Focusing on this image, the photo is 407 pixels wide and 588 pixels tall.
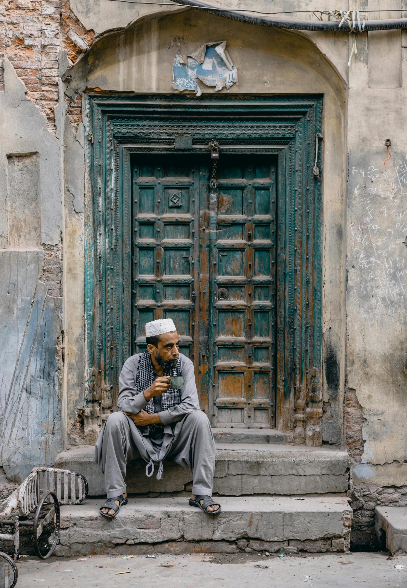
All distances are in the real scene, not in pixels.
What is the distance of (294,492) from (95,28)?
4122 millimetres

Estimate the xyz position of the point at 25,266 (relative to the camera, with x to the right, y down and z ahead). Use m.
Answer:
(-1.46, -0.22, 4.69)

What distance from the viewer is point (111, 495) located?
416 centimetres

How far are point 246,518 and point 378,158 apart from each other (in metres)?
3.04

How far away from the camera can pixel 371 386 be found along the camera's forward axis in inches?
188

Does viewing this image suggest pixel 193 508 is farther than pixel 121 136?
No

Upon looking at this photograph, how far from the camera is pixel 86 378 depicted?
4988mm

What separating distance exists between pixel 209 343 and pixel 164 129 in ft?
6.37

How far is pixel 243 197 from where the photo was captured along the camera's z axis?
17.1 ft

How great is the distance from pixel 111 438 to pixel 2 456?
1.17 m

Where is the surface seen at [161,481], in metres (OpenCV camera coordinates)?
(-0.33, 1.49, 4.55)

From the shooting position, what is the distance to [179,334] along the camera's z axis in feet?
17.1

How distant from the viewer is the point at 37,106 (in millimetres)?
4672

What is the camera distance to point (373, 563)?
13.1 feet

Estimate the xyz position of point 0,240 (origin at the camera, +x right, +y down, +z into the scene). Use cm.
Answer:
(-167, -44, 471)

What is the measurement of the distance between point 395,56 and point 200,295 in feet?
8.52

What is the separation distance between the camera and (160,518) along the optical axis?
416 cm

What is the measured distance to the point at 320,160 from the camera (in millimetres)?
5004

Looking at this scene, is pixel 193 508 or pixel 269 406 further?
pixel 269 406

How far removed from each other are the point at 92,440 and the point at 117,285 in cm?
136
